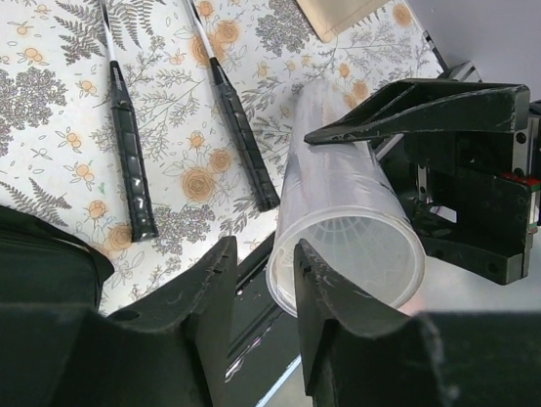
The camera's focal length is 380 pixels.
Tell me if the bag seen at (20, 260) is further right than the fingers.
a: No b: Yes
a
Quick check: fingertips to the bag seen at (20, 260), along the approach axis, how far?
a: 10 cm b: 7 cm
a
